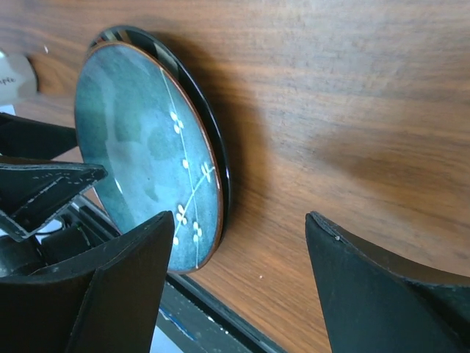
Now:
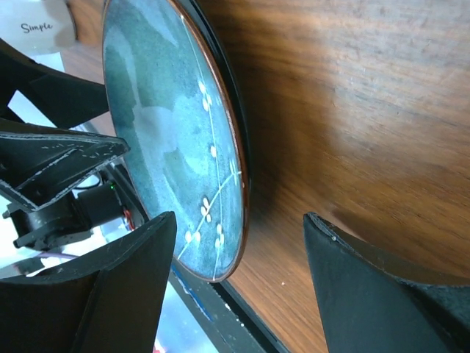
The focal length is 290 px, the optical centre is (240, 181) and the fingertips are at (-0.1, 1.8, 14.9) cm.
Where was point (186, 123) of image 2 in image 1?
[159, 147]
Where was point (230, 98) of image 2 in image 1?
[202, 118]
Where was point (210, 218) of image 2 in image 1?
[186, 221]
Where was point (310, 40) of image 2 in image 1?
[262, 83]
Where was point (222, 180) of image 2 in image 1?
[195, 184]
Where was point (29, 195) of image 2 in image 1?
[21, 223]
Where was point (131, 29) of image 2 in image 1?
[106, 78]
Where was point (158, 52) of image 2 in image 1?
[130, 95]
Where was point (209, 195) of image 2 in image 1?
[183, 201]
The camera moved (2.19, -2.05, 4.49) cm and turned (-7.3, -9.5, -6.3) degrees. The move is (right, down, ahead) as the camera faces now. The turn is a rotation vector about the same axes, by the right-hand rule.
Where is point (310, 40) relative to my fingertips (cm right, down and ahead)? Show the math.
Match in image 1: (262, 83)
Lens distortion: small
Without the rotation = (262, 83) rotated by (7.3, 9.5, 6.3) degrees = (328, 42)
Parallax in x = 328 − 310 = 18 px
Pixels from centre = 328 − 240 = 88 px
Depth = (focal length × move right − pixels from centre × move ahead) ÷ parallax = (290 × 2.19 − 88 × 4.49) ÷ 18 = (635.1 − 395.12) ÷ 18 = 239.98 ÷ 18 = 13.3 cm
Right of the camera = (x − centre x) × depth ÷ focal length = (310 − 240) × 13.3 ÷ 290 = 3.2 cm
Down from the camera = (y − centre y) × depth ÷ focal length = (40 − 181) × 13.3 ÷ 290 = -6.5 cm
Offset = (right, down, depth) − fingertips = (3.2, -6.5, 13.3) − (-0.1, 1.8, 14.9) = (3.3, -8.3, -1.6) cm
Between the fingers? no
